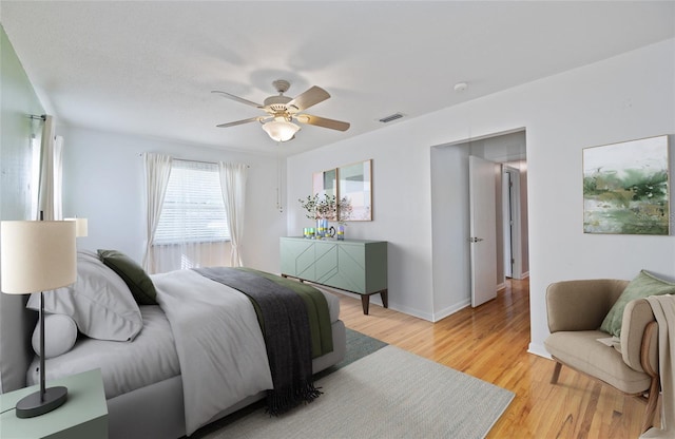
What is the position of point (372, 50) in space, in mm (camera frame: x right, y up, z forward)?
(257, 1229, 2090)

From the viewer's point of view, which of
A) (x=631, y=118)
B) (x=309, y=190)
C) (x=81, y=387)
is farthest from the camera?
(x=309, y=190)

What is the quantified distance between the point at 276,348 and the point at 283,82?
2104mm

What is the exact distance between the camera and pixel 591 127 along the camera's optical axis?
7.61 feet

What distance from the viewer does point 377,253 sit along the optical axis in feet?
12.3

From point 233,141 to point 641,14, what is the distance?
4464mm

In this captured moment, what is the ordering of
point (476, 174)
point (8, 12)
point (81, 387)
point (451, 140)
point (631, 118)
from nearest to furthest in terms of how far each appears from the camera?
point (81, 387)
point (8, 12)
point (631, 118)
point (451, 140)
point (476, 174)

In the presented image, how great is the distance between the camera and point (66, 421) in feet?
3.33

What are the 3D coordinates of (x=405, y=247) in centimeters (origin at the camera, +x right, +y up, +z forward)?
(89, -37, 376)

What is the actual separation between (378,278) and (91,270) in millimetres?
2892

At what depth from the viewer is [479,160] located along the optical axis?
3.95 metres

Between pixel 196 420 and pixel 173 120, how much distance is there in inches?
130

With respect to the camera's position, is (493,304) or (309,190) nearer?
(493,304)

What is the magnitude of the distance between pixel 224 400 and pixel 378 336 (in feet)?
5.87

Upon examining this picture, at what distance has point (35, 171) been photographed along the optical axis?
7.86 feet

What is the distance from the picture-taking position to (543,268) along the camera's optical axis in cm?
259

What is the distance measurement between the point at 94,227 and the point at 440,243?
4.59 metres

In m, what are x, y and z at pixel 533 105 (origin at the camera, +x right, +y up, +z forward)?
(1.79, 1.05, 2.63)

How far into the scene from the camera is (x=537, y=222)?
263cm

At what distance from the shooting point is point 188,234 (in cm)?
466

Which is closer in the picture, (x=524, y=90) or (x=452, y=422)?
(x=452, y=422)

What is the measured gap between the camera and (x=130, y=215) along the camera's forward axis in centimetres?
416

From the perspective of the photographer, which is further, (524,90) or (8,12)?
(524,90)
